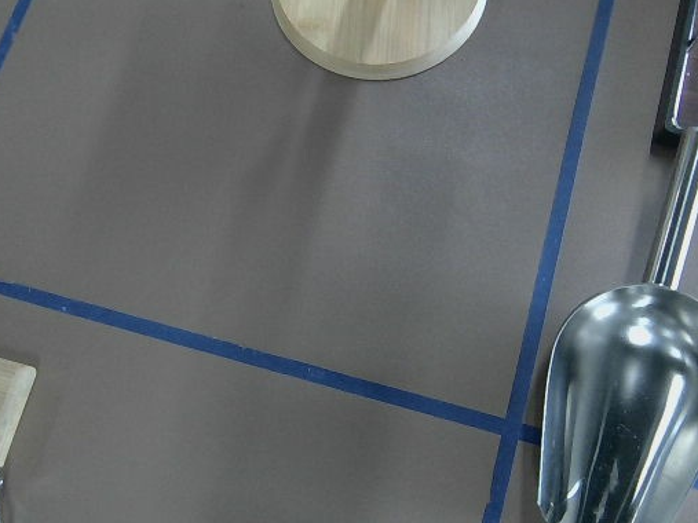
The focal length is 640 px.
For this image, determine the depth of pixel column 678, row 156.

36.4 centimeters.

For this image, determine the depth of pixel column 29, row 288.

40.5 centimeters.

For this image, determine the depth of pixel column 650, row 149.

41.9 centimeters.

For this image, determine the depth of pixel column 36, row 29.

45.2 centimeters.

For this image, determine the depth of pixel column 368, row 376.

38.7 centimeters.

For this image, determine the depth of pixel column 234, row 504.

37.0 centimeters.

